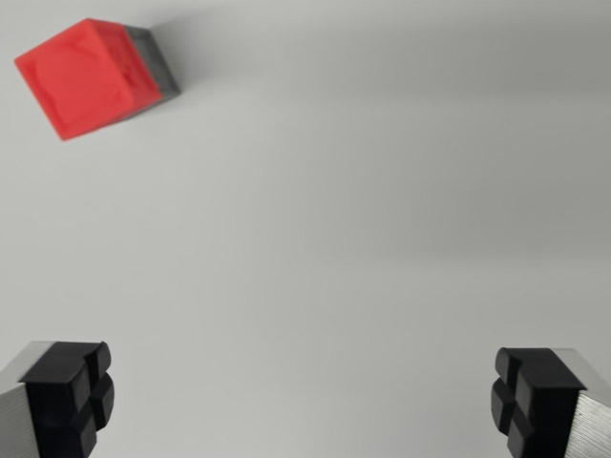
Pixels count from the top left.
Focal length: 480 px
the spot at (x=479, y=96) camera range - 39.0 centimetres
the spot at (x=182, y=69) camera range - 38.8 centimetres
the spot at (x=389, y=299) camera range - 45.0 centimetres
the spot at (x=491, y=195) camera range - 41.6 centimetres
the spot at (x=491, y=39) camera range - 37.6 centimetres
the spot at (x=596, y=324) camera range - 45.4 centimetres
